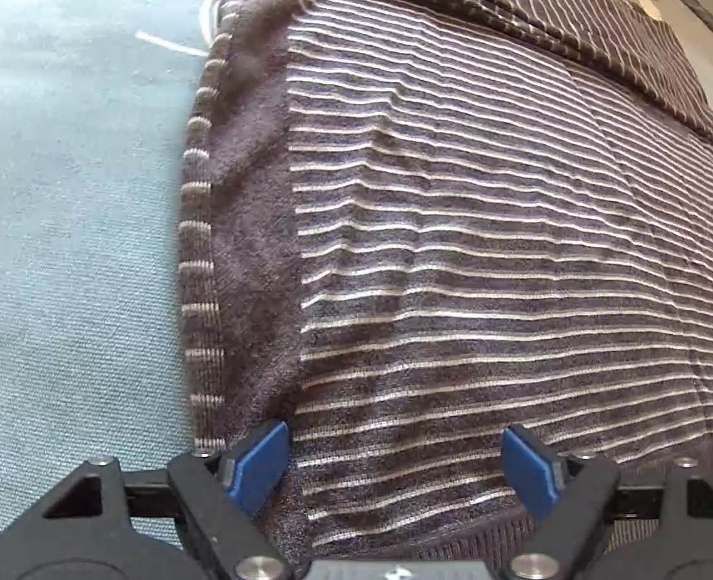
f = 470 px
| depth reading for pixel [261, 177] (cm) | 18.8 |
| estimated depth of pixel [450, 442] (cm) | 17.5 |
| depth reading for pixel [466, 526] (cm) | 16.6 |
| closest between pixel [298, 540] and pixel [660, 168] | pixel [298, 540] |
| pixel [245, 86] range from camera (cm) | 19.7 |
